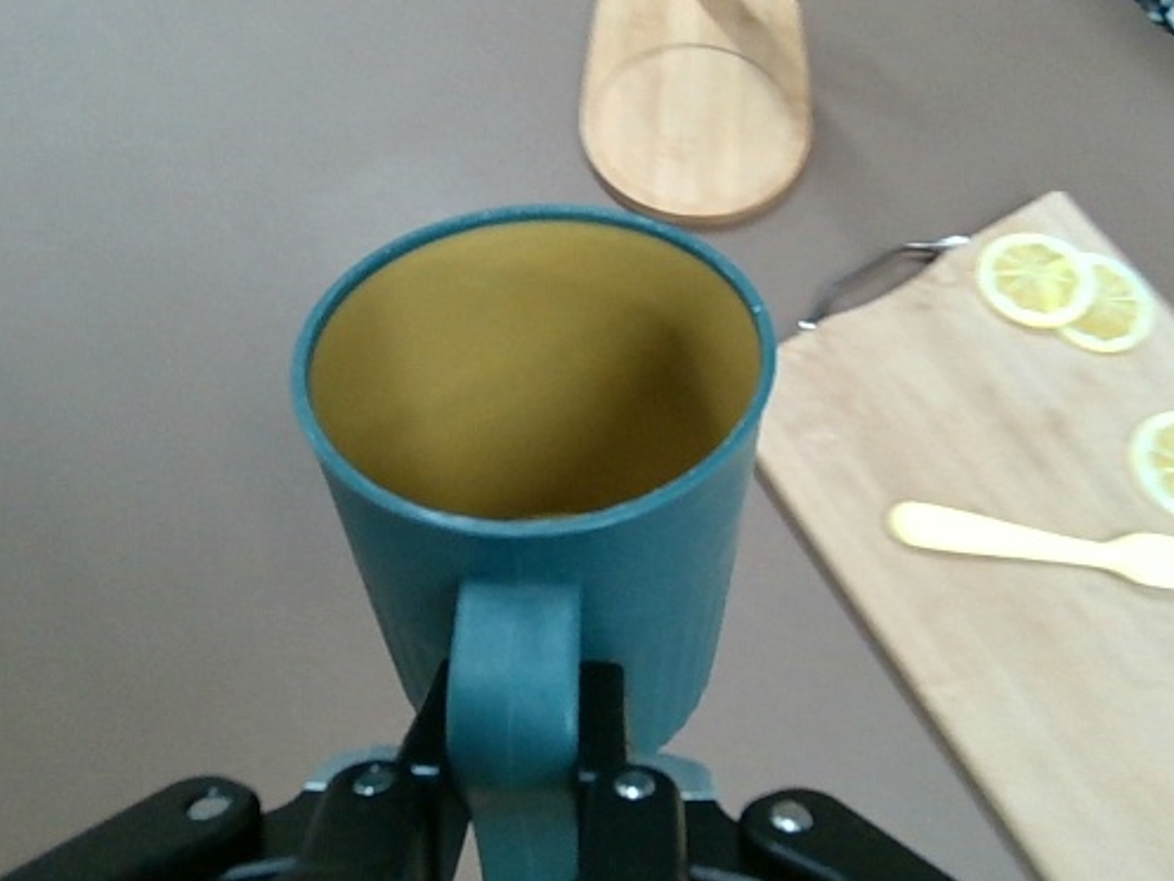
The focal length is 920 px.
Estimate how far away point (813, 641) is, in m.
0.442
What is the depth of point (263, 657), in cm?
44.5
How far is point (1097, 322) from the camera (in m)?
0.485
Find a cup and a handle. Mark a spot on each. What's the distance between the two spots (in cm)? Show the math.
Cup: at (535, 383), depth ≈ 19.8 cm
Handle: at (927, 525), depth ≈ 44.3 cm
Offset in the image plane ≈ 18.7 cm
Depth offset = 44.3 − 19.8 = 24.5 cm
Distance = √(offset in the image plane² + depth offset²) = √(18.7² + 24.5²) = 30.8 cm
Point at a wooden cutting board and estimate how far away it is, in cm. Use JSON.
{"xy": [1142, 731], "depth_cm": 41.1}
